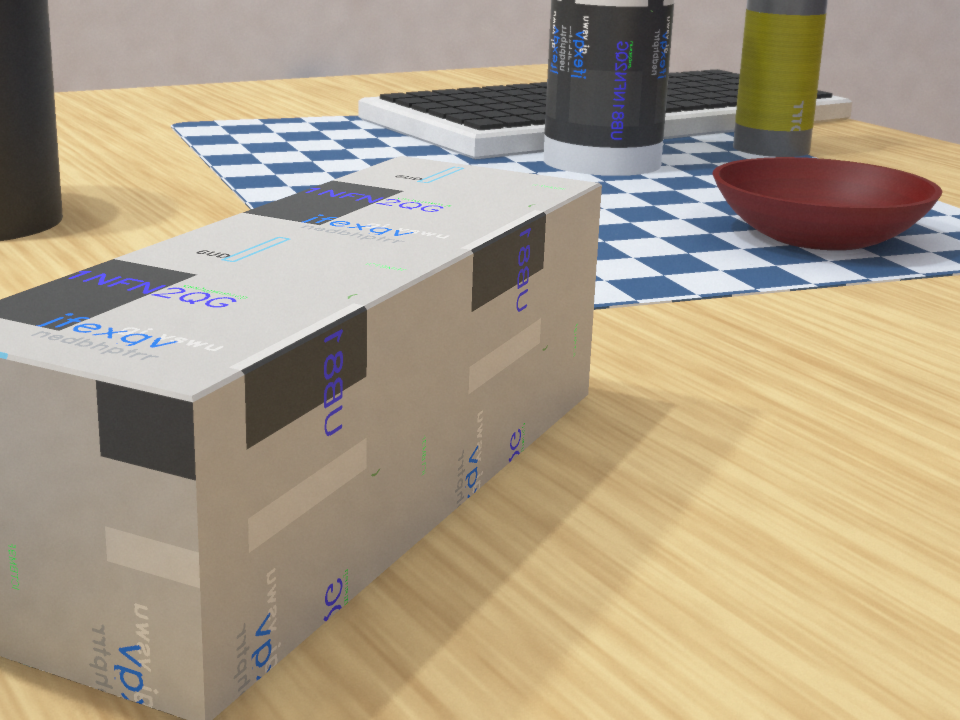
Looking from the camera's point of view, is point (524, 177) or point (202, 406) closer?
point (202, 406)

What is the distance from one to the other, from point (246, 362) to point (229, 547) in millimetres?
36

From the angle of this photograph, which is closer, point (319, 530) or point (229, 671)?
point (229, 671)

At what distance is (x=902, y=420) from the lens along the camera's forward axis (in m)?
0.439

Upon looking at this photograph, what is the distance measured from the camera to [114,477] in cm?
26.5

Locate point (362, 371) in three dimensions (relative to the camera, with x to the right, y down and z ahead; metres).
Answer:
(-0.026, 0.003, 0.307)

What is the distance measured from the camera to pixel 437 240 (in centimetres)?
35.6

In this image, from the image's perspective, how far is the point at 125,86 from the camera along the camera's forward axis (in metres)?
3.032

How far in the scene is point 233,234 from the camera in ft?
1.164

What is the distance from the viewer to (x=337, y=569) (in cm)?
31.3

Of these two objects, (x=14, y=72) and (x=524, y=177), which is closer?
(x=524, y=177)

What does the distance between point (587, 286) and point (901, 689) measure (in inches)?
6.74

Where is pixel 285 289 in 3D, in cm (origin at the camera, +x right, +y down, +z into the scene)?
(-4.3, -1.6, 31.3)

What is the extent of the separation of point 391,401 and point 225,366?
0.063m

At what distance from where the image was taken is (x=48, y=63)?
1.974 ft

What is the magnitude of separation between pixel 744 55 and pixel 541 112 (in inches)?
4.78

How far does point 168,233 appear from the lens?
0.615 metres
